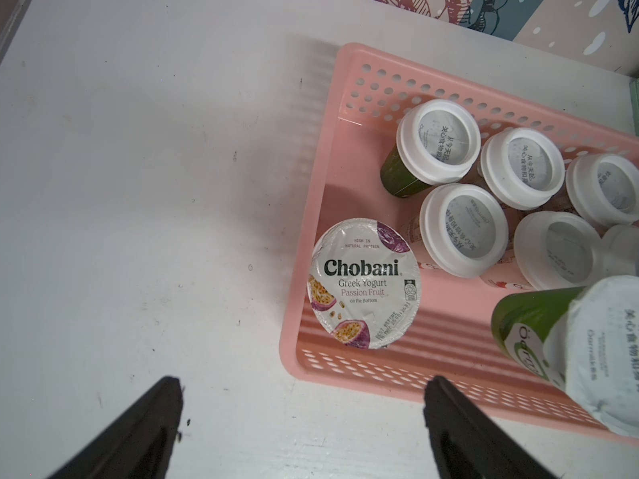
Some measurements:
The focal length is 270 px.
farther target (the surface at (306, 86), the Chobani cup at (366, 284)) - The surface at (306, 86)
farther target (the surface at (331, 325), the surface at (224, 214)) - The surface at (224, 214)
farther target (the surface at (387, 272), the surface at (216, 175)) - The surface at (216, 175)
